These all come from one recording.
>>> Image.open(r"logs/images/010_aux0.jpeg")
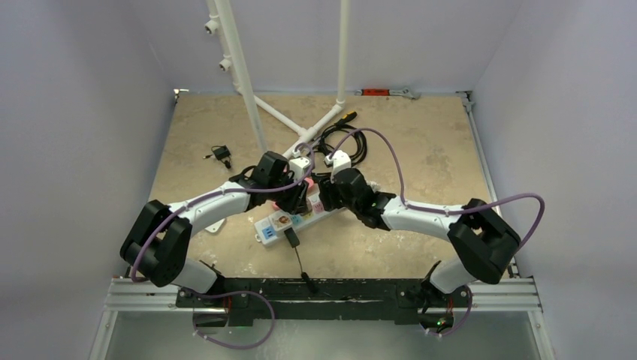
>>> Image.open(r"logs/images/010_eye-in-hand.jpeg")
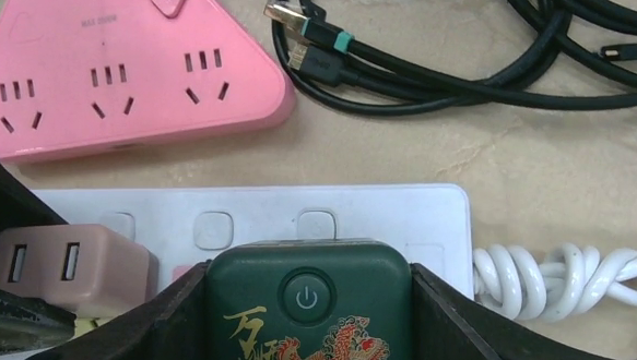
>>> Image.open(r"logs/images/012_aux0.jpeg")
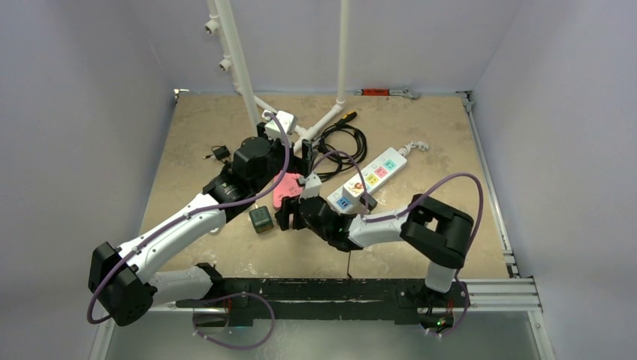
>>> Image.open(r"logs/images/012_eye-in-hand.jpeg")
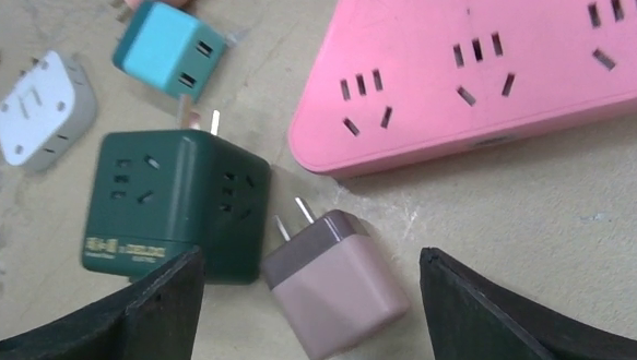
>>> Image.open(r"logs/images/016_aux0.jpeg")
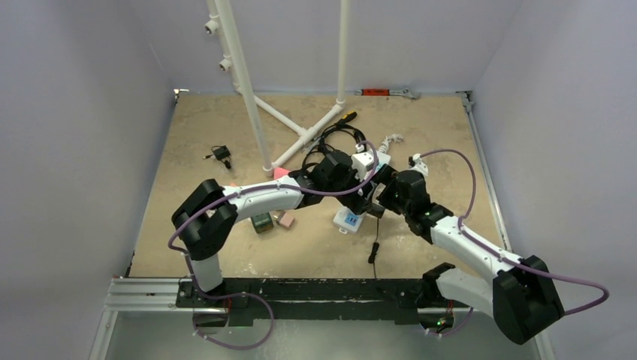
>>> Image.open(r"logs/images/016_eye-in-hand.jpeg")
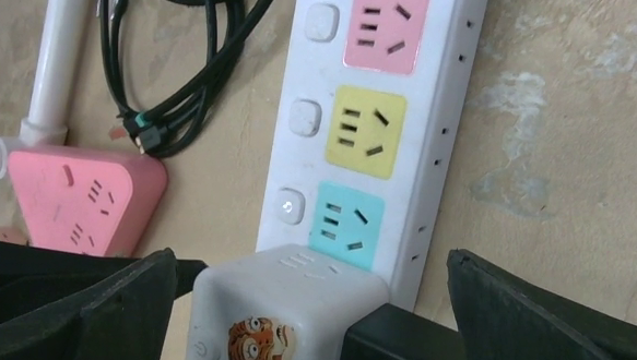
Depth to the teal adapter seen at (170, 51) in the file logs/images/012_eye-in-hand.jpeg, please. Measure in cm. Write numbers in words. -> twenty-three centimetres
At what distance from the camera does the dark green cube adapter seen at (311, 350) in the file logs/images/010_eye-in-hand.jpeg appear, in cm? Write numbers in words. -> twelve centimetres
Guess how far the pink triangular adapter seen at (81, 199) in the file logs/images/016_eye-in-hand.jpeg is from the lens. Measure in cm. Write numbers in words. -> thirty-two centimetres
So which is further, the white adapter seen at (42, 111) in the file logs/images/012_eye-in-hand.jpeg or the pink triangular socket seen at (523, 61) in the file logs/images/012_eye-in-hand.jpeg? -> the white adapter
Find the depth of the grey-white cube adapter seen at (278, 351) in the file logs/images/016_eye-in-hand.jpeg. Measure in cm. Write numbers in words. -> fifteen centimetres
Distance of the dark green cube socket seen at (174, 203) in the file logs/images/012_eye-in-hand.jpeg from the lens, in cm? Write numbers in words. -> seventeen centimetres
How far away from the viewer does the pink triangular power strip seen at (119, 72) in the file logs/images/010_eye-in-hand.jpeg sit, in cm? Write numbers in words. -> twenty centimetres
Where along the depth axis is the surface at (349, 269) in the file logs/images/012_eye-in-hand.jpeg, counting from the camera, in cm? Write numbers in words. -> seventeen centimetres
